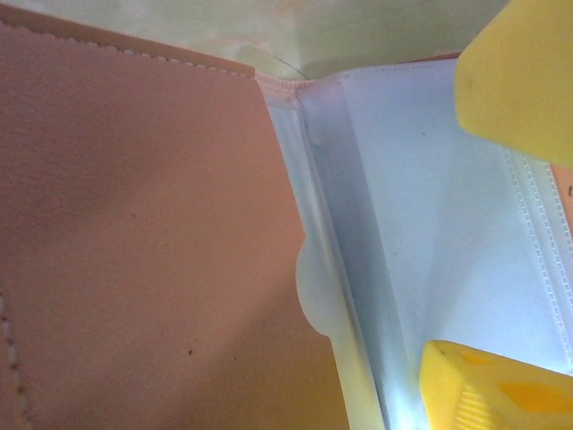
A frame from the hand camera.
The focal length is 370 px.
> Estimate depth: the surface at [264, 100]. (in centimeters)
Approximately 8.9 cm
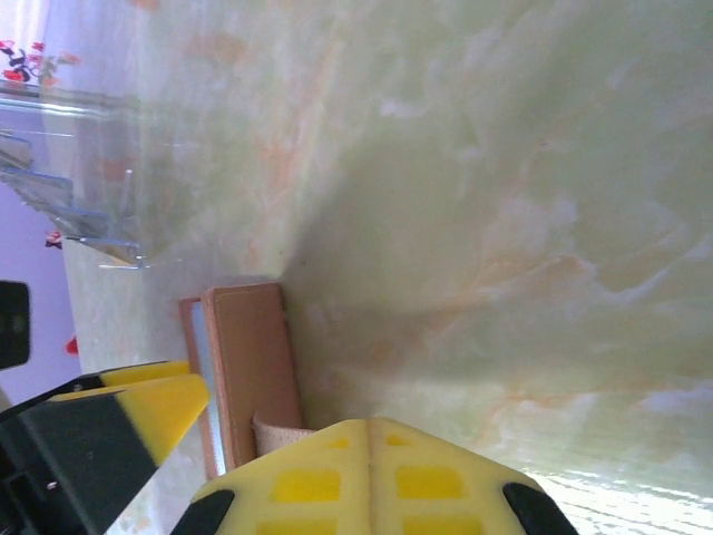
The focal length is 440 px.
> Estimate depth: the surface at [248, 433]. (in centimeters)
Approximately 16.9 cm
